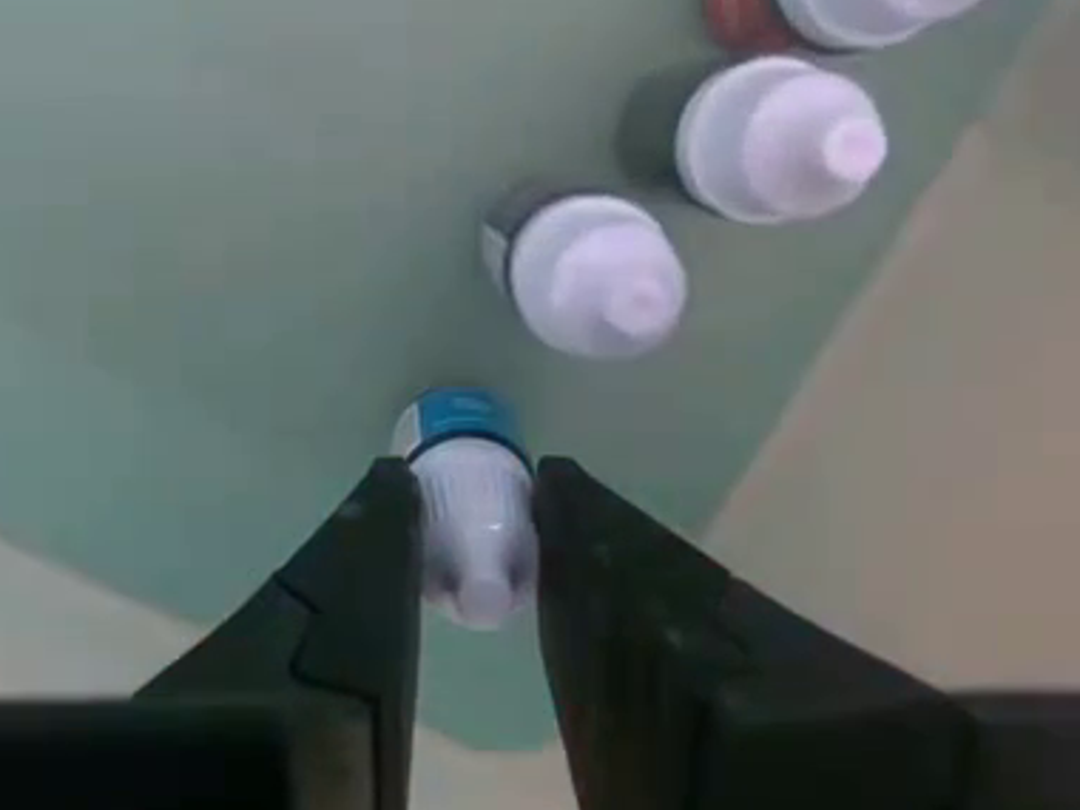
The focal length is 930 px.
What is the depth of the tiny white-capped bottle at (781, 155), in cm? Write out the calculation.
Real size ≈ 1.7 cm
Edge pixels: (781, 58), (781, 223)
Size in pixels = 223 - 58 = 165 px
Depth = focal length · real size / size in pixels = 930 · 1.7 / 165 = 9.6 cm
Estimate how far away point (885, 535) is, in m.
0.146
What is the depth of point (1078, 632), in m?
0.152
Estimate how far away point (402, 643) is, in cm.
6.6
